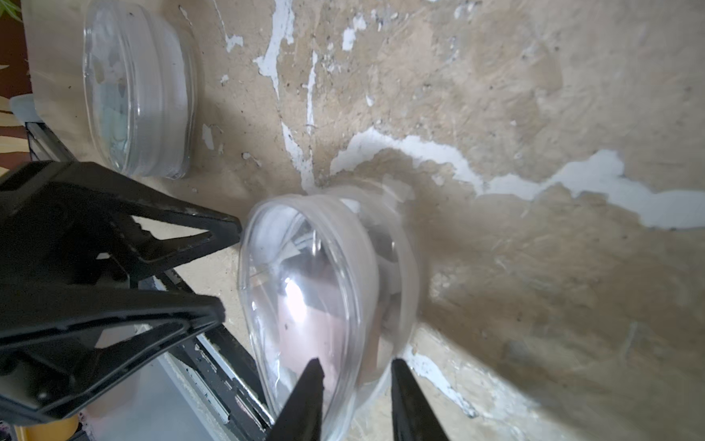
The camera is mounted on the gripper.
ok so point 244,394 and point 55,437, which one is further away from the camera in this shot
point 55,437
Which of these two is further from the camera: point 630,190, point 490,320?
Point 490,320, it's more distant.
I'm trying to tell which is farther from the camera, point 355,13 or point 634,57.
Point 355,13 is more distant.
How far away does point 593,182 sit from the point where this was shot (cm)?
8.1 centimetres from the camera.
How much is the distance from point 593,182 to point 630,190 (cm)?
I get 0.9 centimetres.
